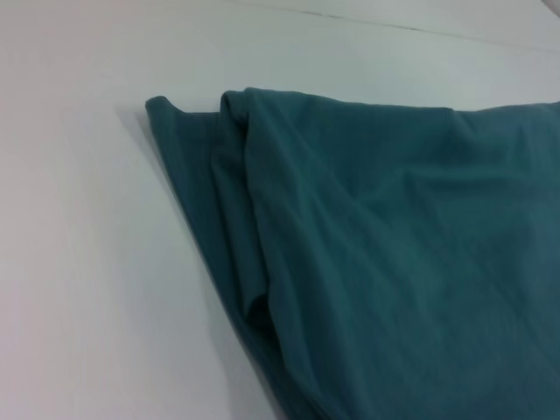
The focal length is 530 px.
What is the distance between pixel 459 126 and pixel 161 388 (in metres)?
0.263

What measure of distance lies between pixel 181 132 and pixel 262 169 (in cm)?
5.6

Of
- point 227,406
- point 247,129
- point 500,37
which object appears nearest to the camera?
point 227,406

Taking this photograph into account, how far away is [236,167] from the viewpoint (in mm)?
296

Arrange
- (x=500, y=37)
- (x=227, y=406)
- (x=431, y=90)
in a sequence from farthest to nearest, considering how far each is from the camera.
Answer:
(x=500, y=37), (x=431, y=90), (x=227, y=406)

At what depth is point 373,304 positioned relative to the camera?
0.904 feet

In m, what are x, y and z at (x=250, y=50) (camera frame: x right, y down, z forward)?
(-0.018, -0.122, 0.400)

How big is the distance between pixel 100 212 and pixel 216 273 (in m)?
0.062

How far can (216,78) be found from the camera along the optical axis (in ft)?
1.177

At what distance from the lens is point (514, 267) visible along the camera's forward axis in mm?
350

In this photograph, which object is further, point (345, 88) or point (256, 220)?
point (345, 88)

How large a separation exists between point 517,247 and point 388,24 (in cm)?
29.0

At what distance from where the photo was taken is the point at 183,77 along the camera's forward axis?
34.4 cm

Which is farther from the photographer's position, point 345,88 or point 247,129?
point 345,88

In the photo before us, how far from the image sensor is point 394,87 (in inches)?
18.17

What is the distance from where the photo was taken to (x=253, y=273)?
264mm

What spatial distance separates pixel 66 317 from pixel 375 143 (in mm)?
209

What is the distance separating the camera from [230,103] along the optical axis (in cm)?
30.7

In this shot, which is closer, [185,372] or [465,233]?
[185,372]

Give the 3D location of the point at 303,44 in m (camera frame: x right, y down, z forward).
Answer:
(0.024, -0.140, 0.442)

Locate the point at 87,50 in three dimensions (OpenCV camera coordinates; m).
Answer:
(-0.112, -0.098, 0.323)

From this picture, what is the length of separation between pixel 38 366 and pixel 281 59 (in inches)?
11.37

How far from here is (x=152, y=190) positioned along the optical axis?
277 millimetres
